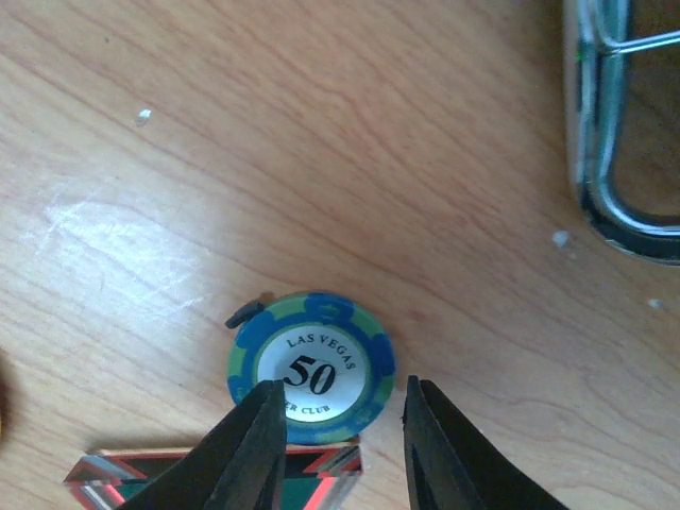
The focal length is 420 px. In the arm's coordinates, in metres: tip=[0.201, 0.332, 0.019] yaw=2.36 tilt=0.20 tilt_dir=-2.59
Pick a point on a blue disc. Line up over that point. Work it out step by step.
Blue disc: at (315, 340)
Spot straight below the gripper: (344, 390)
Gap right in the picture: about -0.007 m
Gap up in the picture: about 0.013 m
Picture right, in the arm's axes = (cos(yaw), sin(yaw)) = (cos(2.36), sin(2.36)) = (-0.710, 0.704)
Picture up, in the arm's axes = (-sin(yaw), cos(yaw)) = (-0.704, -0.710)
Move = gap right * picture right + gap up * picture up = -0.007 * (-0.710, 0.704) + 0.013 * (-0.704, -0.710) = (-0.004, -0.014) m
New position = tip + move = (0.201, 0.332) + (-0.004, -0.014) = (0.197, 0.318) m
Length of the move = sqrt((-0.004)^2 + (-0.014)^2) = 0.015 m
Already lined up (within 0.02 m)? 0.015 < 0.02, so yes
